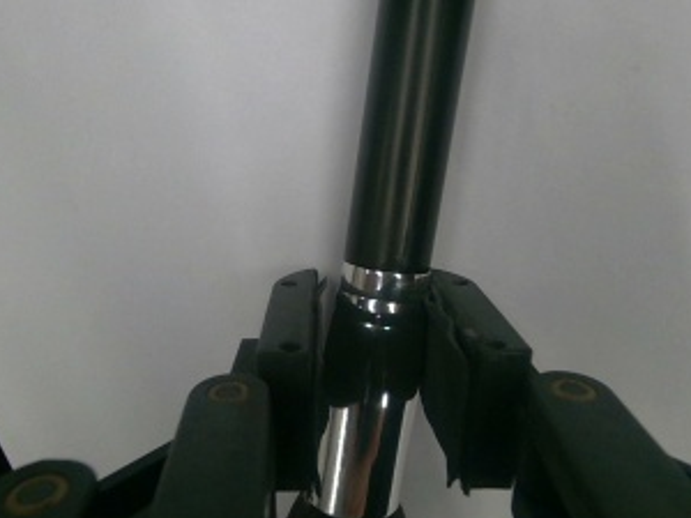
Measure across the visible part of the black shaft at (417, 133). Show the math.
Actual span ≈ 1.3 cm
Edges: (364, 125), (451, 139)
Span in the image = sqrt((451 - 364)^2 + (139 - 125)^2) = 88 px
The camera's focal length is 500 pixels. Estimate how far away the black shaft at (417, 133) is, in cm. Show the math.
Depth = focal length * actual span / span in the image = 500 * 1.3 / 88 = 7.4 cm
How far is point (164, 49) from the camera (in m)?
0.095
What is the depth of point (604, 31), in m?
0.090
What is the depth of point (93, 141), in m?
0.100
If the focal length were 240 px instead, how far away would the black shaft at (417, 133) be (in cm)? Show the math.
Depth = focal length * actual span / span in the image = 240 * 1.3 / 88 = 3.5 cm
